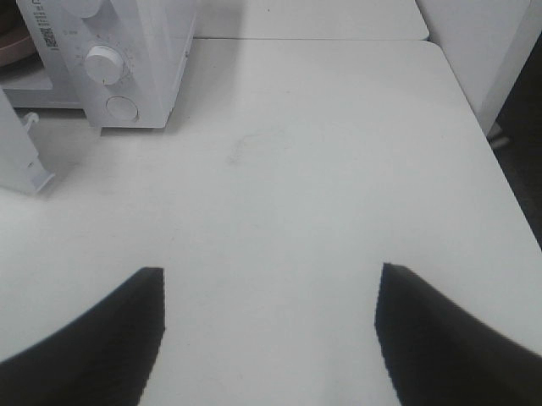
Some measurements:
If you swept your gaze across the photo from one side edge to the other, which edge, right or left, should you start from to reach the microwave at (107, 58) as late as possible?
right
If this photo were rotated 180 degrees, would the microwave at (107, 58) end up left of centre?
no
